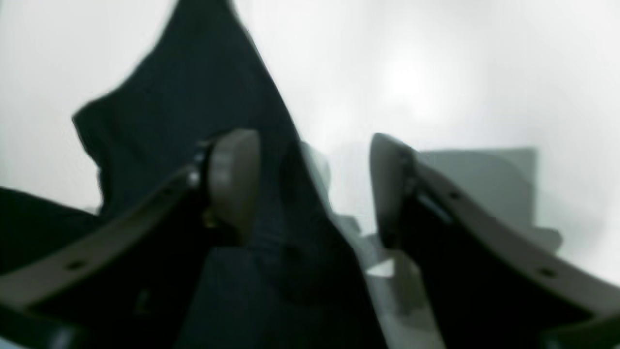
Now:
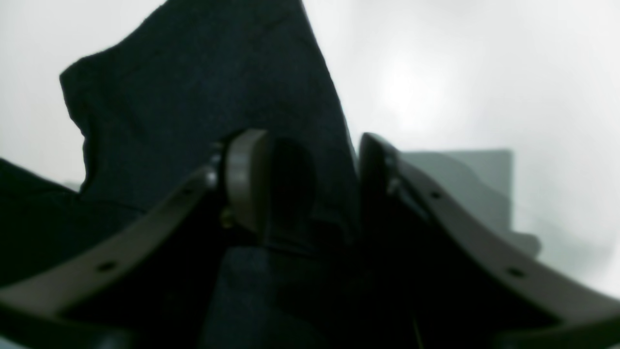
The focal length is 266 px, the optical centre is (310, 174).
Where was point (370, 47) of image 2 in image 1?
[319, 87]
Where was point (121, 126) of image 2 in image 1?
[138, 160]
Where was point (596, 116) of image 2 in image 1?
[484, 127]
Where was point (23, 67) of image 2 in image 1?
[59, 118]
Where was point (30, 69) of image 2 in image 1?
[65, 119]
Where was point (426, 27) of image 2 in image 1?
[357, 69]
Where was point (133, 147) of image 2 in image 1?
[148, 176]
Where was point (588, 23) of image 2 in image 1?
[469, 58]
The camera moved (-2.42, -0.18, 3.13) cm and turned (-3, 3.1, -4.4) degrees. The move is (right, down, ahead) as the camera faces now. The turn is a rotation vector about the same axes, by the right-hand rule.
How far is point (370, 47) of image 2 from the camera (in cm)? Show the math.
Match in image 1: (319, 87)
Lens distortion: small
Corrected for the turn = (319, 87) rotated by (3, -3.1, 4.4) degrees = (312, 72)
Disparity in x = 312 - 370 = -58 px
Pixels from centre = 312 - 310 = 2 px
Depth = (focal length × move right - pixels from centre × move ahead) / disparity = (266 × (-2.42) - 2 × 3.13) / (-58) = (-643.72 - 6.26) / (-58) = -649.98 / (-58) = 11.2 cm
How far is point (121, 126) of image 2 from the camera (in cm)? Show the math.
Match in image 1: (138, 160)
Lens distortion: small
Corrected for the turn = (138, 160) rotated by (3, -3.1, 4.4) degrees = (118, 131)
Disparity in y = 131 - 126 = 5 px, too small to triangulate
Estimated depth ≈ 15.5 cm
